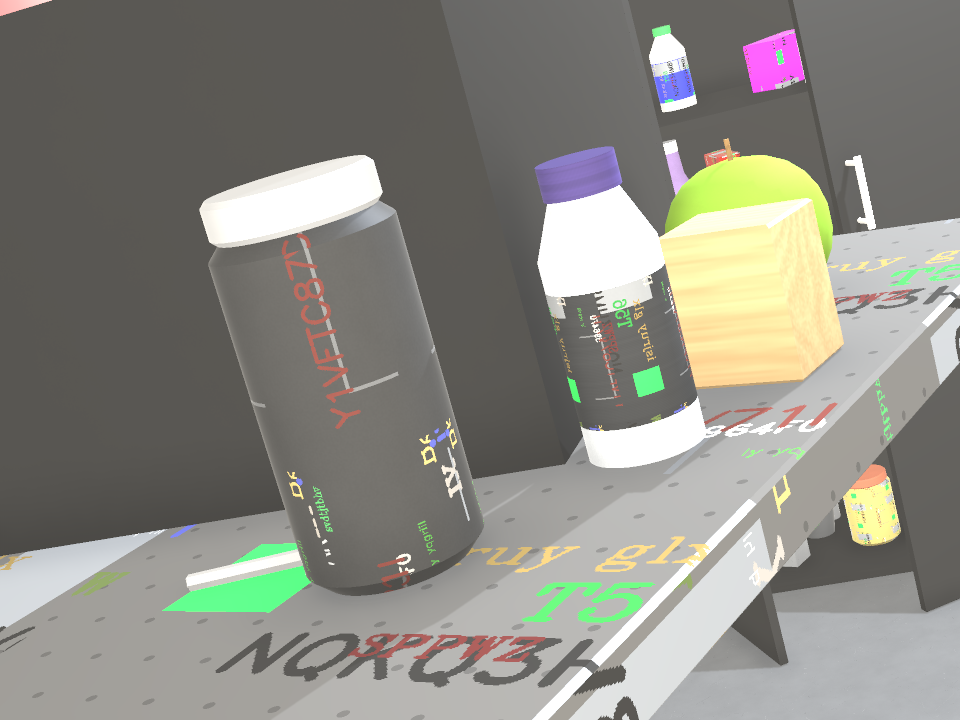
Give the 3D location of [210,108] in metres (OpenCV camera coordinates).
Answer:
(-0.104, -0.097, 0.605)

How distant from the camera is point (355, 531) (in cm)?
51.5

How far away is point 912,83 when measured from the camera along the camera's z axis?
226.8 centimetres

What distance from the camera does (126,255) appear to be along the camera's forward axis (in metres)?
0.635

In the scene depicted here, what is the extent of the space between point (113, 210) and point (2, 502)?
0.489 feet

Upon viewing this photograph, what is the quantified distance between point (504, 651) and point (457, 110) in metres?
0.215

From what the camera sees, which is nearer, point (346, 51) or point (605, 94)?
point (346, 51)

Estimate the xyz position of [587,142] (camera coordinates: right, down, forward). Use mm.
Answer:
(50, -100, 727)

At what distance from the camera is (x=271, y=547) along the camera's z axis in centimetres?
60.6

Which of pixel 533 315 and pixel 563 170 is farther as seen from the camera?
pixel 533 315

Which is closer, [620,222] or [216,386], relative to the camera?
[620,222]

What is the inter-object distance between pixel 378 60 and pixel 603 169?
93 mm

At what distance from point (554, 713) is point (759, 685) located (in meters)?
1.994

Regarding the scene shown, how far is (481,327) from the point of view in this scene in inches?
23.65

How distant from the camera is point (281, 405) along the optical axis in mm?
511

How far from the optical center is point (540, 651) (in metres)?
0.448

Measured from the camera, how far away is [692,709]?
2.313 metres
